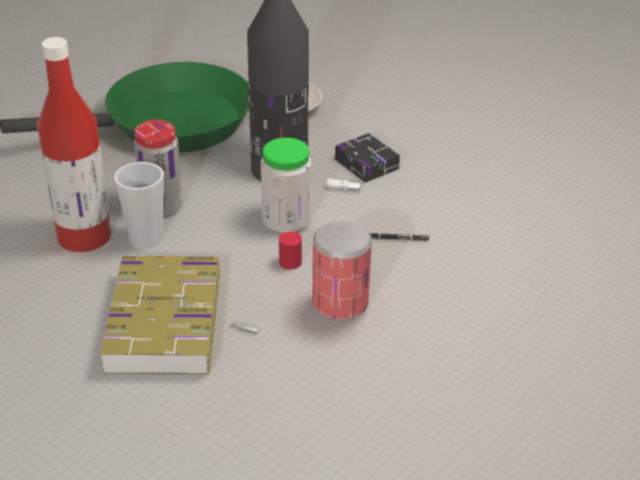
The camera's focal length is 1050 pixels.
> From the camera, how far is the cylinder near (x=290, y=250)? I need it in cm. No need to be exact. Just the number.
141
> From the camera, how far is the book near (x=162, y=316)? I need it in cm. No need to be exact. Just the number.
130
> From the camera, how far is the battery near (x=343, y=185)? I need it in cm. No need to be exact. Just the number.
157
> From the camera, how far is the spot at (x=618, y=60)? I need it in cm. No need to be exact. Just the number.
192
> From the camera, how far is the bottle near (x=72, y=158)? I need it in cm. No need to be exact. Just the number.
136
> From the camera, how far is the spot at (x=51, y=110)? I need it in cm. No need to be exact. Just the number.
133
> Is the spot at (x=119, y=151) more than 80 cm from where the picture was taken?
yes
